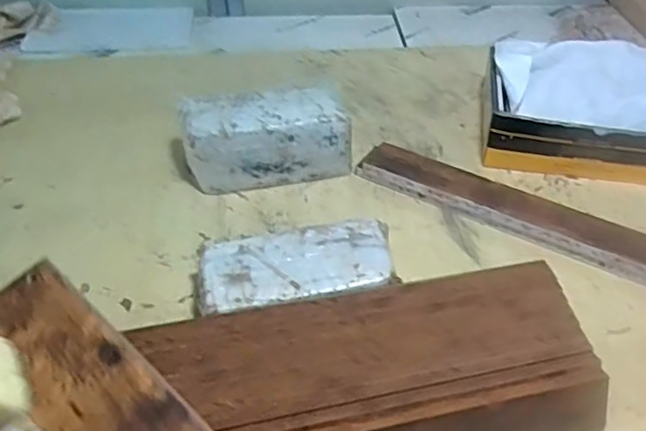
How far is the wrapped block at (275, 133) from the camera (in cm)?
85.8
